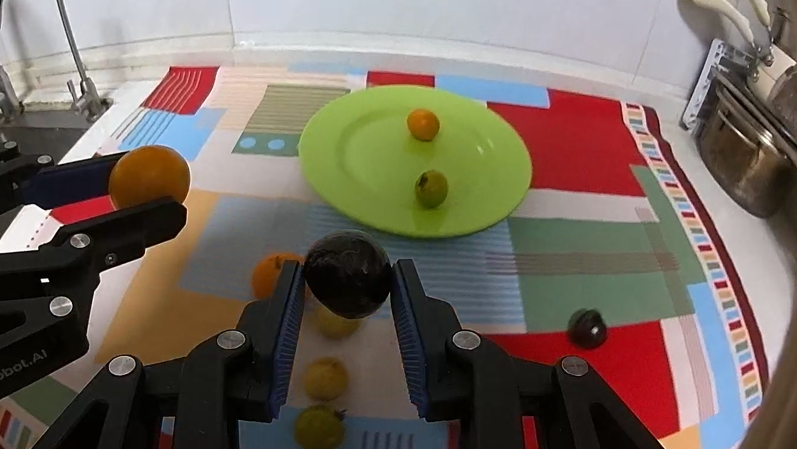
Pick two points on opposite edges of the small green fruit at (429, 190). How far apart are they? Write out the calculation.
Real span: about 3.0 cm
Endpoints: (418, 203), (444, 176)
Span in pixels = sqrt((444 - 418)^2 + (203 - 176)^2) = 37 px
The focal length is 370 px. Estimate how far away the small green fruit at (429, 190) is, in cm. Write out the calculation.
Distance = focal length * real span / span in pixels = 370 * 3.0 / 37 = 30.0 cm
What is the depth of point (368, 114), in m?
0.389
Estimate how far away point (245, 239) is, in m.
0.279
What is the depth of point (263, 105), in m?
0.428
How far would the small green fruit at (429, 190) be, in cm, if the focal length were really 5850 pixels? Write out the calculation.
Distance = focal length * real span / span in pixels = 5850 * 3.0 / 37 = 474.3 cm
